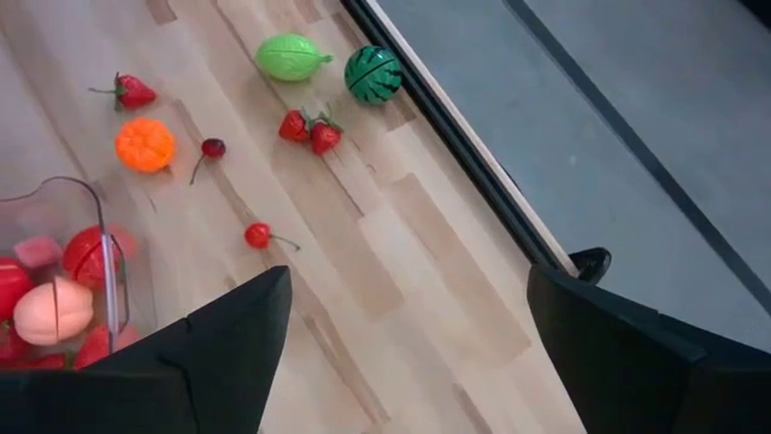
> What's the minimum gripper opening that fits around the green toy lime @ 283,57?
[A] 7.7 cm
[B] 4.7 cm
B
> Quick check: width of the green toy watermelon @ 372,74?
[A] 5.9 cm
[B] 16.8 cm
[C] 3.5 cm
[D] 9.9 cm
A
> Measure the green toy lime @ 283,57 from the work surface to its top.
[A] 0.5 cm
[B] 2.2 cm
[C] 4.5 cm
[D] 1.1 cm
C
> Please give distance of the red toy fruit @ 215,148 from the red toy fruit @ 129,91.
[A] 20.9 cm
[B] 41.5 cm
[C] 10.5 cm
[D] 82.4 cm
C
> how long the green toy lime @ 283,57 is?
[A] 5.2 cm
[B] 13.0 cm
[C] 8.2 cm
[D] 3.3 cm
C
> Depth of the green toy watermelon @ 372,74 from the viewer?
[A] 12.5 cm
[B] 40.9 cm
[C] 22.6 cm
B
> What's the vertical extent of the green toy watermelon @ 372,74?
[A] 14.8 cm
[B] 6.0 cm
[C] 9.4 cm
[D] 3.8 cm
B
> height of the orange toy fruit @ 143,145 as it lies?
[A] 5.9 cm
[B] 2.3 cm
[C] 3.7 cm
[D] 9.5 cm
C
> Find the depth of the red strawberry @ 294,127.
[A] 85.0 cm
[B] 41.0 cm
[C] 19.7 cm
B
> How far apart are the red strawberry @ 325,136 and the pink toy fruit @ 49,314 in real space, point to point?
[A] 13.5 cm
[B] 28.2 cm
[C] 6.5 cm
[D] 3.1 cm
B
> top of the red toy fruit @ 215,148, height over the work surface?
1.9 cm.
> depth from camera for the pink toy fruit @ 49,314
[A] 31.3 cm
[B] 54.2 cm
A
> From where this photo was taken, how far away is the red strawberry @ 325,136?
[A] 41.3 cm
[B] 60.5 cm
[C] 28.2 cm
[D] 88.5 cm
A
